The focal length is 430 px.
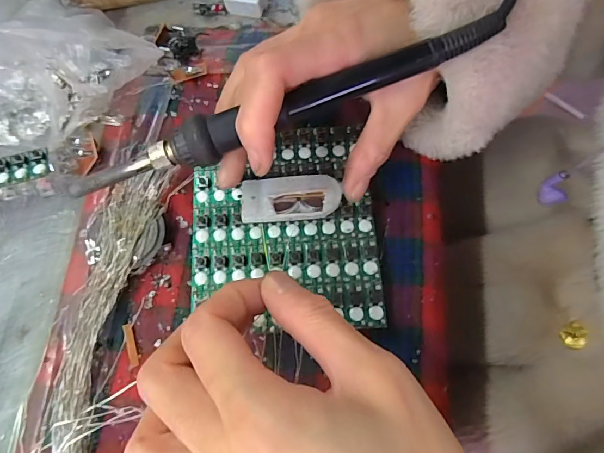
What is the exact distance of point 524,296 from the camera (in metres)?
0.303

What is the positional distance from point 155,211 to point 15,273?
0.089 meters

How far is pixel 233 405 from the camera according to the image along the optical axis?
12.6 centimetres

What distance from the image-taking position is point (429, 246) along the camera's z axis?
23.7cm

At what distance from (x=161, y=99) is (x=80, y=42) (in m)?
0.054

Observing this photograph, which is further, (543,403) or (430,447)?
(543,403)

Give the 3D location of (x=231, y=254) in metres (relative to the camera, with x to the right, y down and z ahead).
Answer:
(-0.037, 0.014, 0.221)

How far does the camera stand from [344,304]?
8.42 inches

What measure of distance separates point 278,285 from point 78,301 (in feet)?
0.386

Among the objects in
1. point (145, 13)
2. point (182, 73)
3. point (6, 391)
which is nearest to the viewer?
point (6, 391)

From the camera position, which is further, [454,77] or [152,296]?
[152,296]

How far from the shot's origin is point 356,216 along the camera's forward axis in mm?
226

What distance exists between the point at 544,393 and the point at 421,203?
144 mm

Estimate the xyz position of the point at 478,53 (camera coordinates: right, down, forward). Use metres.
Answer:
(0.074, -0.074, 0.179)

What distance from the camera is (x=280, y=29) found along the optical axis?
280 mm

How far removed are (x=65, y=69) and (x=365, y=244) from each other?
19.4 centimetres

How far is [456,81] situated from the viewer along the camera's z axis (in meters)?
0.183

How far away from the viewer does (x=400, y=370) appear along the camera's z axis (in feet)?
0.455

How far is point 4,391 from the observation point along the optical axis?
0.720 feet

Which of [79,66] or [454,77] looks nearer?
[454,77]

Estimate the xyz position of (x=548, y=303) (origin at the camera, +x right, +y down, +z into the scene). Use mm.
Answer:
(165, 51, 299)

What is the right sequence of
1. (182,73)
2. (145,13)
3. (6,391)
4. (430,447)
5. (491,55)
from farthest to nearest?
(145,13), (182,73), (6,391), (491,55), (430,447)

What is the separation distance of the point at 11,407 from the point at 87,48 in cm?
19.4
